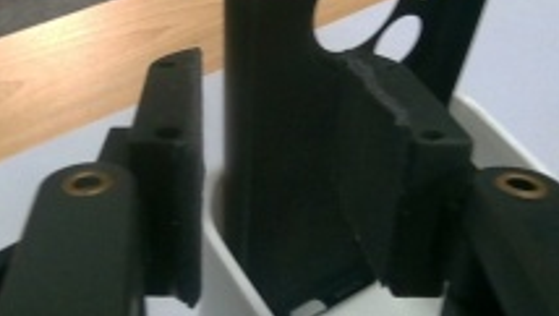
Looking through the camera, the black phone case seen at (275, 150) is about 5.9 inches away.
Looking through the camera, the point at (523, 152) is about 6.8 inches away.
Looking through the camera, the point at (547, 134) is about 12.3 inches away.
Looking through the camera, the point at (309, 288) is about 8.6 inches away.
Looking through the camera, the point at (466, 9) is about 6.1 inches away.
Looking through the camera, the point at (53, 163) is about 9.9 inches away.
